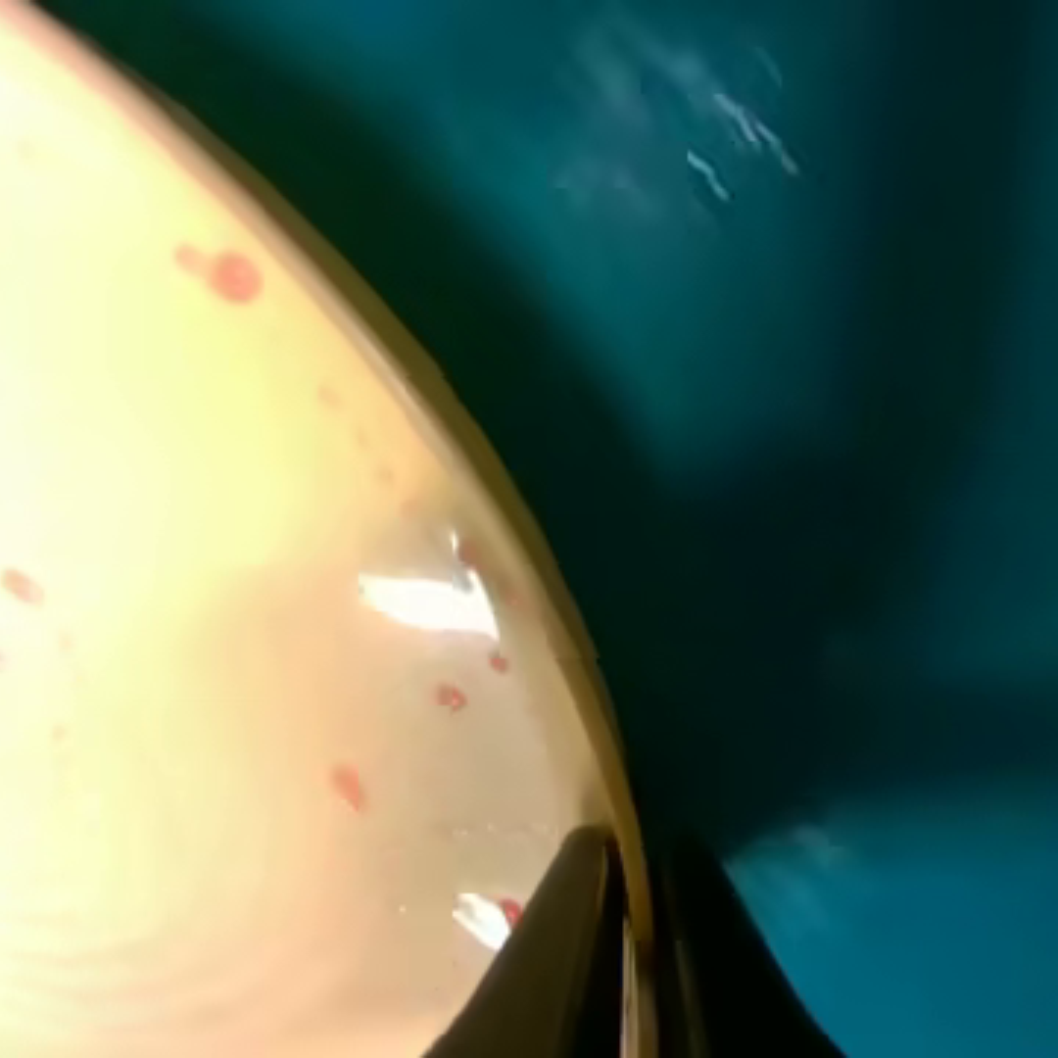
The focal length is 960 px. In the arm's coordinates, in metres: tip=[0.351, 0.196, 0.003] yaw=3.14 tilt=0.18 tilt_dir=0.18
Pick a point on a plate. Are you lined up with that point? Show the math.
Plate: at (86, 589)
Going straight down, the gripper lands at: (630, 875)
Offset right in the image: about -0.052 m
Offset up in the image: about 0.028 m
Image right, in the arm's axes = (cos(yaw), sin(yaw)) = (cos(3.14), sin(3.14)) = (-1.000, 0.002)
Image up, in the arm's axes = (-sin(yaw), cos(yaw)) = (-0.002, -1.000)
Move = offset right * image right + offset up * image up = -0.052 * (-1.000, 0.002) + 0.028 * (-0.002, -1.000) = (0.052, -0.028) m
Goal = tip + move = (0.351, 0.196) + (0.052, -0.028) = (0.403, 0.168) m
Length of the move = sqrt(0.052^2 + (-0.028)^2) = 0.059 m
Lined up (within 0.02 m)? 0.059 >= 0.02, so no
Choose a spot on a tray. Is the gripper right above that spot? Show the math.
Tray: at (142, 530)
Going straight down, the gripper lands at: (630, 875)
Offset right in the image: about -0.045 m
Offset up in the image: about 0.034 m
Image right, in the arm's axes = (cos(yaw), sin(yaw)) = (cos(3.14), sin(3.14)) = (-1.000, 0.002)
Image up, in the arm's axes = (-sin(yaw), cos(yaw)) = (-0.002, -1.000)
Move = offset right * image right + offset up * image up = -0.045 * (-1.000, 0.002) + 0.034 * (-0.002, -1.000) = (0.045, -0.034) m
Goal = tip + move = (0.351, 0.196) + (0.045, -0.034) = (0.396, 0.162) m
Length of the move = sqrt(0.045^2 + (-0.034)^2) = 0.056 m
Lined up (within 0.02 m)? 0.056 >= 0.02, so no
